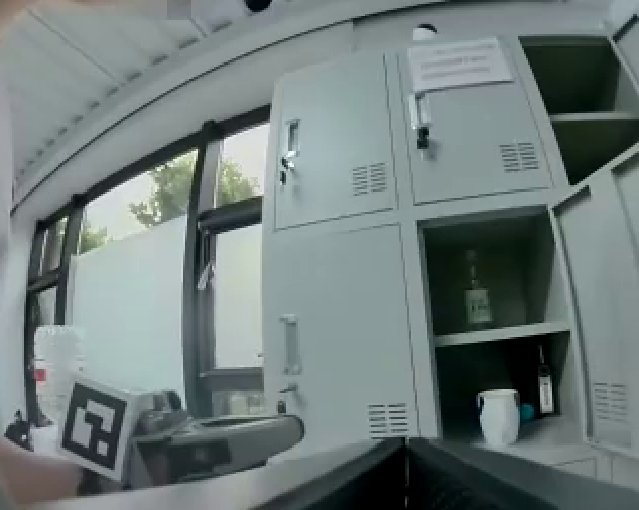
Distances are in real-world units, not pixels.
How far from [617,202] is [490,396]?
0.376m

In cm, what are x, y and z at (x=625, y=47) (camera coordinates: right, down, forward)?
(65.7, -52.4, 40.5)

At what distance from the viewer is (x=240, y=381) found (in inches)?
53.78

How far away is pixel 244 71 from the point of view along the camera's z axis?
5.192 ft

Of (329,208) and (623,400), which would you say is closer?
(623,400)

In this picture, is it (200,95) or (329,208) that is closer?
(329,208)

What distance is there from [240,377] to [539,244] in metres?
1.312

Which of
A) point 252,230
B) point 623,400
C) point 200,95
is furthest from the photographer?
point 200,95

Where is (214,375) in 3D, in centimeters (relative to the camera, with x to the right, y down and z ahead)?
(-52.2, 56.2, 143.5)

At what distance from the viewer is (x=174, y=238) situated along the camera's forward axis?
1.888m

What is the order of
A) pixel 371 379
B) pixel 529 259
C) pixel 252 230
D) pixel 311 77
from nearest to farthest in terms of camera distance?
pixel 371 379
pixel 529 259
pixel 311 77
pixel 252 230

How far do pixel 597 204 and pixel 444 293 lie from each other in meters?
0.422

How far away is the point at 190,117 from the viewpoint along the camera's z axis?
189.5 centimetres

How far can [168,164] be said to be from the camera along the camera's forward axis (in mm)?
2116

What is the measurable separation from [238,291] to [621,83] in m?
1.648

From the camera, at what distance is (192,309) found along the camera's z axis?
1543mm

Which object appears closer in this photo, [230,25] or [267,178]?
[267,178]

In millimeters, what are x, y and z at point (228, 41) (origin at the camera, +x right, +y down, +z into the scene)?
(-539, -1132, 1531)

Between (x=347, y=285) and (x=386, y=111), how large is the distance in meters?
0.374

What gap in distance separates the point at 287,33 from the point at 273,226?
1.350m

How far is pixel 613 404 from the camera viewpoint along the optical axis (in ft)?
0.889

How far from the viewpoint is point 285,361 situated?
1.826ft

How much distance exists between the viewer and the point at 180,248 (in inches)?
72.26
